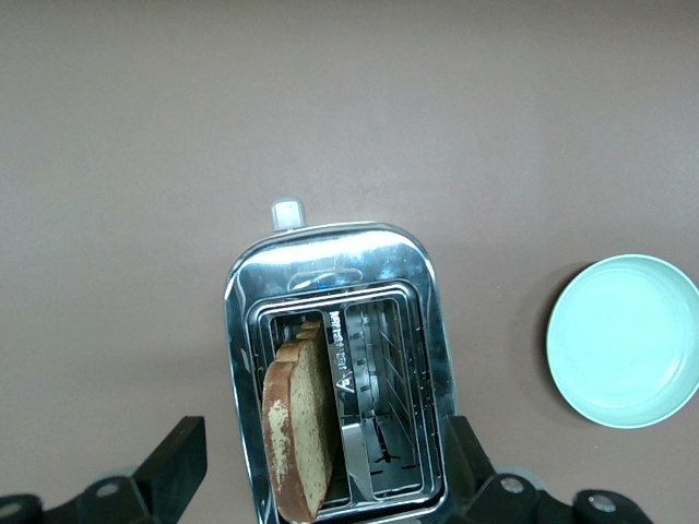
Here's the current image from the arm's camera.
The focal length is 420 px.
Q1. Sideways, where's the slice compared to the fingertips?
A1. left by 2.3 cm

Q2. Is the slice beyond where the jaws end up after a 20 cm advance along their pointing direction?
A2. no

